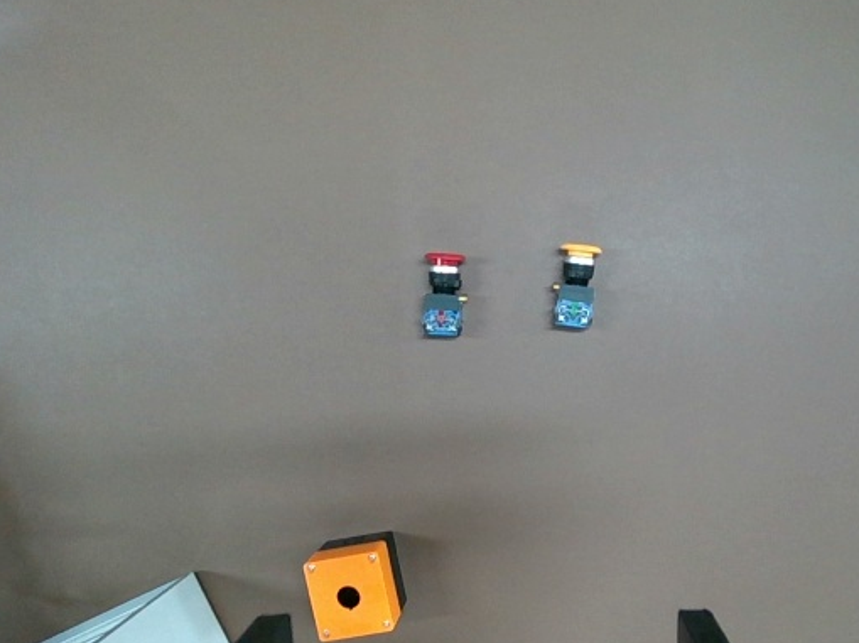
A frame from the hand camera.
**If I'm looking through this camera, how far away is the orange box at <353, 576>? No need to be exact.**
599 mm

**Width of the orange box at <353, 576> please. No need to be exact.**
85 mm

